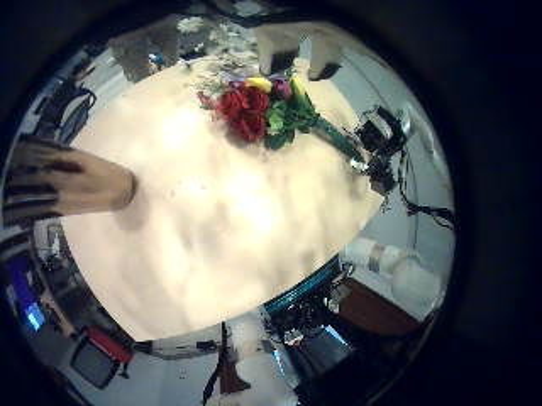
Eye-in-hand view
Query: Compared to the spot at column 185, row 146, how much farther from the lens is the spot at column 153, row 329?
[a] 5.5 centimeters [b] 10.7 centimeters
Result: a
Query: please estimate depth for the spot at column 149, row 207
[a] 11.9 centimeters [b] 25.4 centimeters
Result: b
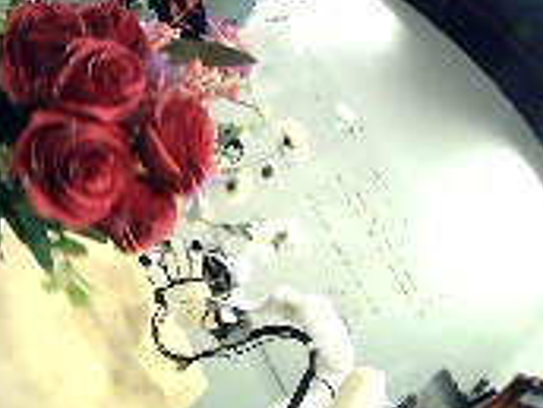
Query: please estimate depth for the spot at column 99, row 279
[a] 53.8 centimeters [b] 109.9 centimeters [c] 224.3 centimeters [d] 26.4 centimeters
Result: a
